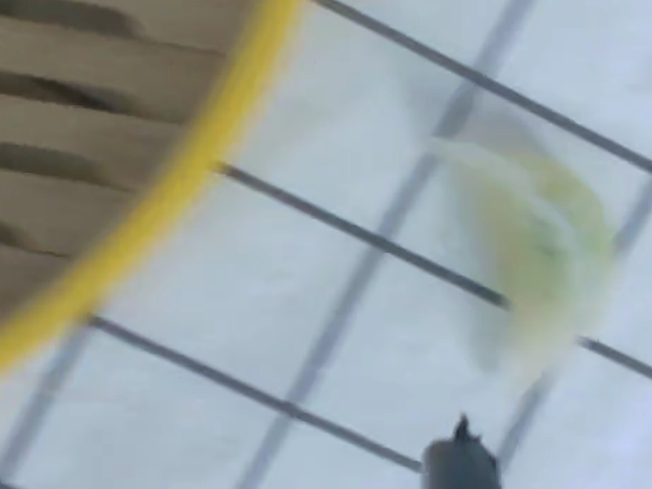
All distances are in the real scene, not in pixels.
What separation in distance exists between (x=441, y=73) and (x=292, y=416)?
0.08 meters

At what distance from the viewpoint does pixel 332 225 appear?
0.885ft

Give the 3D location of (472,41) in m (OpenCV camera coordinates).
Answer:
(0.031, -0.043, 0.270)

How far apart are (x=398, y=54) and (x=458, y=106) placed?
1.7cm

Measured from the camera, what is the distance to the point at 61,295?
0.20m

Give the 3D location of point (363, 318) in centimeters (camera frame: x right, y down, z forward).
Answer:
(0.8, 1.6, 27.3)

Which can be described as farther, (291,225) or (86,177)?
(291,225)

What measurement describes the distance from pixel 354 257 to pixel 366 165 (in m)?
0.02

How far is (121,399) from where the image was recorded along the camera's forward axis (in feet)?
0.88

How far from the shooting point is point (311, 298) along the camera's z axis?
0.27 m

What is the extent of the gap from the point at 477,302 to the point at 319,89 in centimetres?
5.7

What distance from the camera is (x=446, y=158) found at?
10.70 inches

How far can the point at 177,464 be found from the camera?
0.887 feet

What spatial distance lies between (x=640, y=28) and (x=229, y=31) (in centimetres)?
9.7

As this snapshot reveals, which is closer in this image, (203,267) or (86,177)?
(86,177)

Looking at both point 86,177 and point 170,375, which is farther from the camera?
point 170,375

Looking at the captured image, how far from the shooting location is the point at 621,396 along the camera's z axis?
28.3 cm

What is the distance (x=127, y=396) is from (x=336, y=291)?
5.0cm

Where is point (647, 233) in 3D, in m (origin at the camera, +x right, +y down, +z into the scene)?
(0.069, -0.002, 0.280)

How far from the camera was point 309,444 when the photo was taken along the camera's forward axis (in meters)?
0.27

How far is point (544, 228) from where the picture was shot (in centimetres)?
25.5
